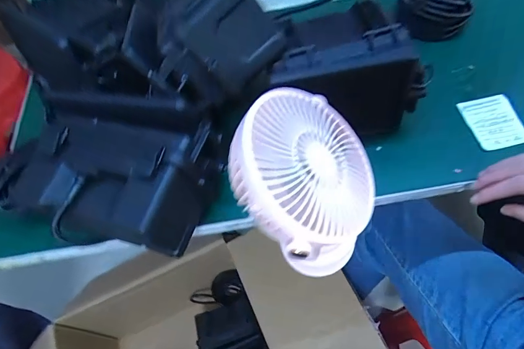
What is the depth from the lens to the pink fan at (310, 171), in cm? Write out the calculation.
Edges: (244, 116), (354, 249)
Actual span across the view ~ 17.3 cm
Span in the image = sqrt((354 - 244)**2 + (249 - 116)**2) = 173 px
Focal length ~ 340 px
Depth = focal length * actual span / span in the image = 340 * 17.3 / 173 = 34.0 cm
